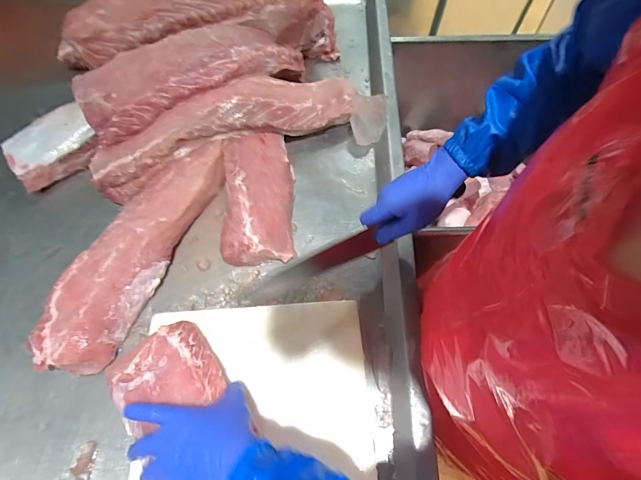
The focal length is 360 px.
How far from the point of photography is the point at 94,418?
19.10 inches

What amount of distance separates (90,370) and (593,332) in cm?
57.8

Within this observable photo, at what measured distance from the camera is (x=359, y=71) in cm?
80.2

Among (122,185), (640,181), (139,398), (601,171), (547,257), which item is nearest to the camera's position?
(640,181)

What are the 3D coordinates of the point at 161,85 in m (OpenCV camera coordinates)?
(-0.265, -0.259, 0.600)

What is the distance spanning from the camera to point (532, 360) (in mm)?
226

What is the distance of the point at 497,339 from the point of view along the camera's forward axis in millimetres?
265

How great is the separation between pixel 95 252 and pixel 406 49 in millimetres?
999

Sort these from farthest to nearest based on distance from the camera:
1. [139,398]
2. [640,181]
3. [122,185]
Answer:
[122,185] > [139,398] > [640,181]

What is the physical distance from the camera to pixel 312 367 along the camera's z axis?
0.517 meters

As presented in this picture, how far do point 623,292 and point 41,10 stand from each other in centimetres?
127.2

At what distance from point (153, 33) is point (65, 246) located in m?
0.388

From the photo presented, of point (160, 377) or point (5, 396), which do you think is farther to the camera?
point (5, 396)

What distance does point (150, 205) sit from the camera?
574mm

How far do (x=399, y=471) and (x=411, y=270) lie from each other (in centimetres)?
27.7

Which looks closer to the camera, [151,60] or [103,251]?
[103,251]

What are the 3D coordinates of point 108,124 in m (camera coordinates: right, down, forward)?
(-0.363, -0.198, 0.615)

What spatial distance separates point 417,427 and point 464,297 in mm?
229

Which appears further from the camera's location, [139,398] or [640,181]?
[139,398]

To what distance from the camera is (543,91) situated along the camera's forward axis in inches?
14.82

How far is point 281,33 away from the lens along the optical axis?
707mm

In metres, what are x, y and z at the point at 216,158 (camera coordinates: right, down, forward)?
(-0.180, -0.142, 0.620)

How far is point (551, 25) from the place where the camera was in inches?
60.84
